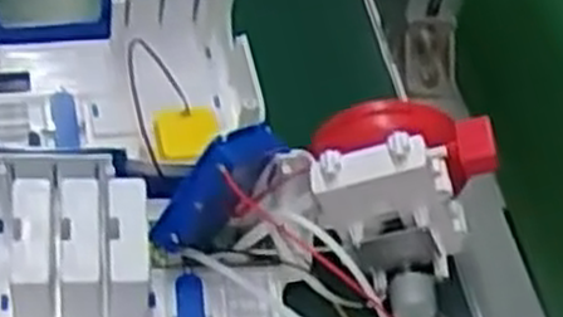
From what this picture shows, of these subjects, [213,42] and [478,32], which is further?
[478,32]

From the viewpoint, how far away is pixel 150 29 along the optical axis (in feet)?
2.05

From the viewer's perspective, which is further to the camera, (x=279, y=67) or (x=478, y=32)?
(x=279, y=67)

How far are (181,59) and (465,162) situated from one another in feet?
0.71

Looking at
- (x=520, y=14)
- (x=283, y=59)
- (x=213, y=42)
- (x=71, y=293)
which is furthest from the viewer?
(x=283, y=59)

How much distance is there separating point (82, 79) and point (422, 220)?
0.23m

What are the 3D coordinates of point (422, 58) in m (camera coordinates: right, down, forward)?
(0.096, -0.068, 0.691)

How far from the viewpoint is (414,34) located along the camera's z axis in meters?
0.68

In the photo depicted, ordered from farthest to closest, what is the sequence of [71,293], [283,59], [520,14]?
[283,59], [520,14], [71,293]

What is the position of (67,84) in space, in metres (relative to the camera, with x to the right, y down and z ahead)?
(-0.133, -0.046, 0.612)

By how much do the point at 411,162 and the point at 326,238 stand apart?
6.0 centimetres

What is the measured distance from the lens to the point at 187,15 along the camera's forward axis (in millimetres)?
620

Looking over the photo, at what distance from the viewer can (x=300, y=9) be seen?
1.30m

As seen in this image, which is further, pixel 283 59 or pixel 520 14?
pixel 283 59

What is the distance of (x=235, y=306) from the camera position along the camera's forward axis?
518mm

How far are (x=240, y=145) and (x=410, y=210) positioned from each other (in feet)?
0.31

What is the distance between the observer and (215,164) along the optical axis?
47.3 cm

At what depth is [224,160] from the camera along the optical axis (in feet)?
1.58

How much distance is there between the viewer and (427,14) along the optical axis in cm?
67.0

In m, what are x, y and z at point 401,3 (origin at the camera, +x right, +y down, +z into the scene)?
(0.078, -0.102, 0.666)

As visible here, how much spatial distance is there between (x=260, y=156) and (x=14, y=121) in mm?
162

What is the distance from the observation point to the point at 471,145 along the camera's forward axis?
0.49m

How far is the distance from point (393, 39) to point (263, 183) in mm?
207
